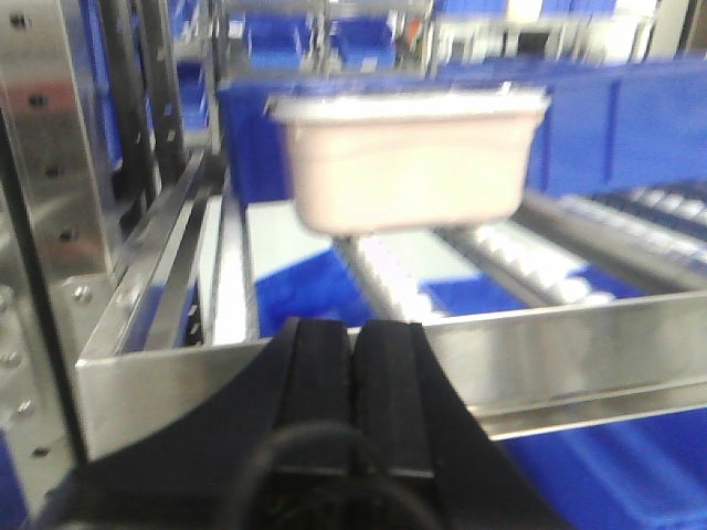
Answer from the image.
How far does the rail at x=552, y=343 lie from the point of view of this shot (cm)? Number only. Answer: 38
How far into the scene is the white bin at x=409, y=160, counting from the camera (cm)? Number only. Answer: 58
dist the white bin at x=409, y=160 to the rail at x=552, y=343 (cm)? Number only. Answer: 26
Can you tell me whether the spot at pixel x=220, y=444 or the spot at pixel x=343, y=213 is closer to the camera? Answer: spot at pixel x=220, y=444
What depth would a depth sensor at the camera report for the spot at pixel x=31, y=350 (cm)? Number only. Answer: 44
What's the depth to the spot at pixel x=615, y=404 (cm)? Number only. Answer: 41
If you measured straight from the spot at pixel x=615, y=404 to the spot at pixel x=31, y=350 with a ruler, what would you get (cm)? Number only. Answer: 45
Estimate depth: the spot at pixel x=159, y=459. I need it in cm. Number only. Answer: 6
